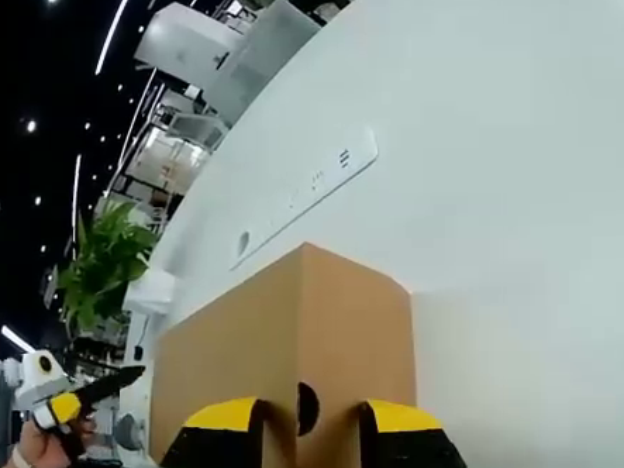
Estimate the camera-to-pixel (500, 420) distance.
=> Approximately 10.9 centimeters.
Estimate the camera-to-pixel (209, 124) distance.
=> Approximately 219.7 centimeters.
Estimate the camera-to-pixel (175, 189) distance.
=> Approximately 473.0 centimeters.
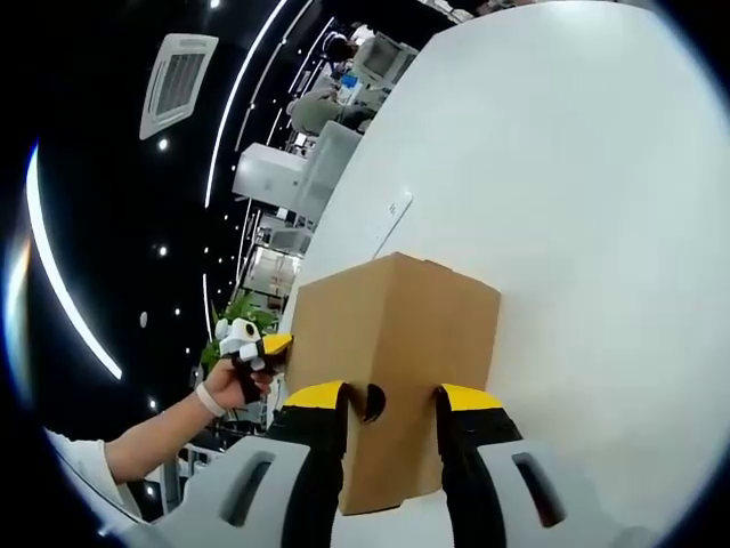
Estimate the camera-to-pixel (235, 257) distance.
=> Approximately 517.6 centimeters.
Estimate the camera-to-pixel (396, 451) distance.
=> Approximately 9.8 centimeters.
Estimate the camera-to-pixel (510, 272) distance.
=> Approximately 15.6 centimeters.
